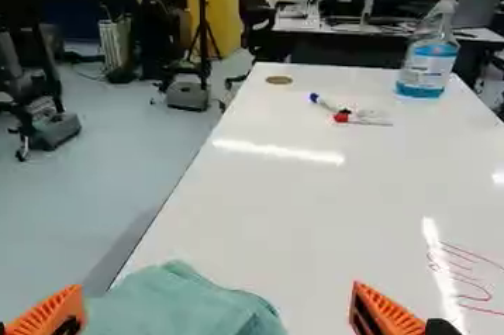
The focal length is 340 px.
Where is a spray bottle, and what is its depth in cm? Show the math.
Position in the image: (430, 61)
Endpoints: (418, 26), (456, 39)
Size in the image = √((456 − 418)² + (39 − 26)²) = 40 px
Actual size ≈ 9.0 cm
Depth = focal length × actual size / size in the image = 340 × 9.0 / 40 = 76.5 cm
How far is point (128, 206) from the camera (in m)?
1.782
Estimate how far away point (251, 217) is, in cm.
46.6
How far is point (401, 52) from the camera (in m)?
1.778
